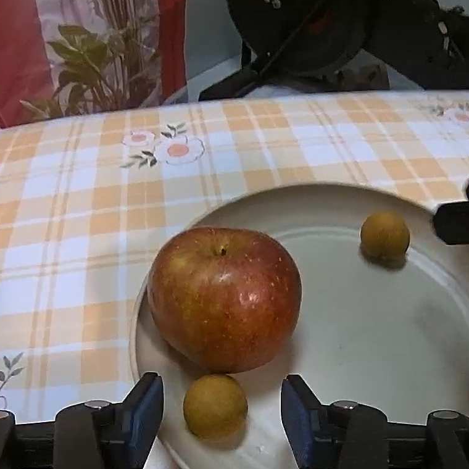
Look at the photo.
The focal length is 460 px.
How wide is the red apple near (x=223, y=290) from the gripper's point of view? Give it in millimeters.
63 mm
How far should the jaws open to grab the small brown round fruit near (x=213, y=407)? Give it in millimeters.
26 mm
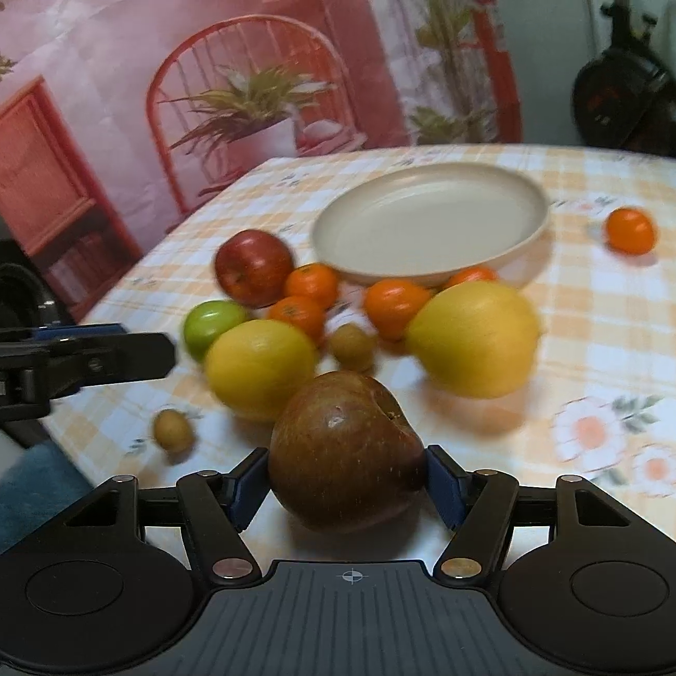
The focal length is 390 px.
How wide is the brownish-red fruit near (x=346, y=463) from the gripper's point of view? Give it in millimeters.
52 mm
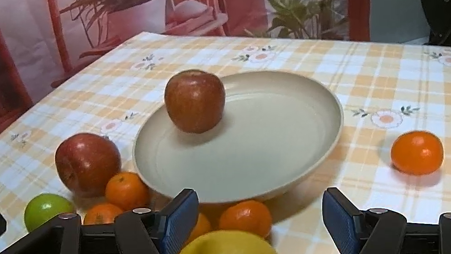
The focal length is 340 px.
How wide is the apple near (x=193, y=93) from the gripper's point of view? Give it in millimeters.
59 mm
